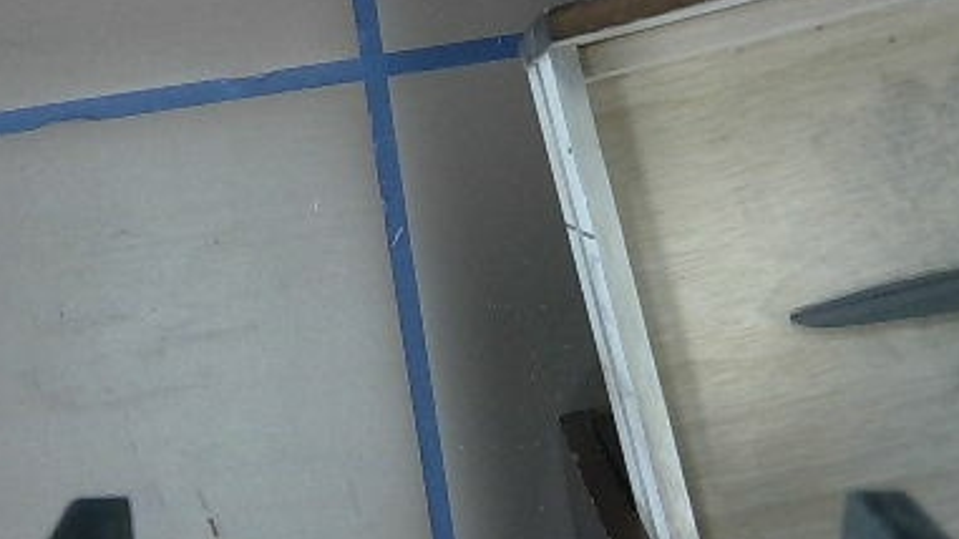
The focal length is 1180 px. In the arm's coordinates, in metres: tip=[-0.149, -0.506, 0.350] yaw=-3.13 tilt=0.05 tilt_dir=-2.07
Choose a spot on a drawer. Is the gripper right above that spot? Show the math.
Drawer: pixel (836, 452)
Where the gripper would land: (427, 182)
Offset right in the picture ≈ 0.133 m
Offset up in the picture ≈ -0.078 m
Picture right, in the arm's axes = (cos(yaw), sin(yaw)) = (cos(-3.13), sin(-3.13)) = (-1.000, -0.012)
Picture up, in the arm's axes = (-sin(yaw), cos(yaw)) = (0.012, -1.000)
Move = offset right · picture right + offset up · picture up = 0.133 · (-1.000, -0.012) + (-0.078) · (0.012, -1.000) = (-0.134, 0.076) m
Goal = tip + move = (-0.149, -0.506) + (-0.134, 0.076) = (-0.283, -0.430) m
Length of the move = √((-0.134)² + 0.076²) = 0.154 m
Lined up (within 0.02 m)? 0.154 ≥ 0.02, so no
